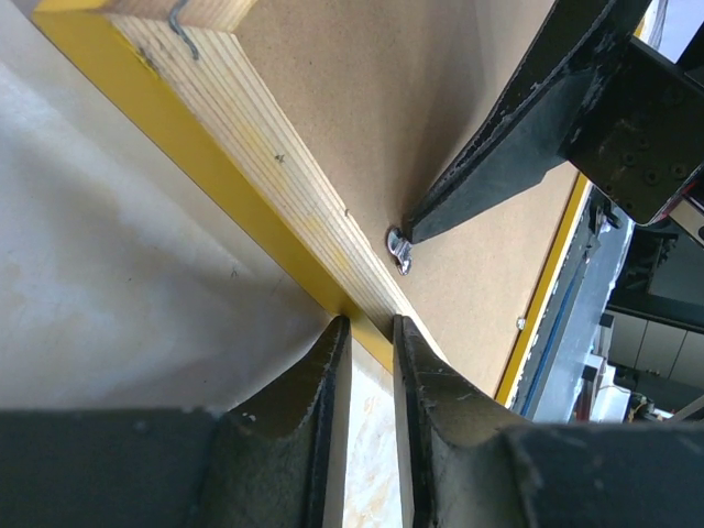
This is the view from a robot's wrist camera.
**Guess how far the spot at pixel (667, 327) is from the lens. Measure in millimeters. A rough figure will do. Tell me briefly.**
The scene depth at the spot at pixel (667, 327) is 3943mm.

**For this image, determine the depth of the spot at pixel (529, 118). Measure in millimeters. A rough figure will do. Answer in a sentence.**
The spot at pixel (529, 118) appears at a camera distance of 140mm.

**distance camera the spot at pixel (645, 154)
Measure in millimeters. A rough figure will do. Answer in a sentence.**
The spot at pixel (645, 154) appears at a camera distance of 154mm.

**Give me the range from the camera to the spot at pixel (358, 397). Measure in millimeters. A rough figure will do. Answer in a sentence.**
The distance from the camera to the spot at pixel (358, 397) is 182mm.

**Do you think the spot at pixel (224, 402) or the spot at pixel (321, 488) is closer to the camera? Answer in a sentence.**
Out of the spot at pixel (224, 402) and the spot at pixel (321, 488), closest to the camera is the spot at pixel (321, 488).

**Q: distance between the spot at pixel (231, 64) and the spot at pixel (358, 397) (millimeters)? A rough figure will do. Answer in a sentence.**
The spot at pixel (231, 64) and the spot at pixel (358, 397) sit about 136mm from each other.

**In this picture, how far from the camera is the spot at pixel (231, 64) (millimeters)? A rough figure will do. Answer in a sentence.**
The camera is separated from the spot at pixel (231, 64) by 77mm.

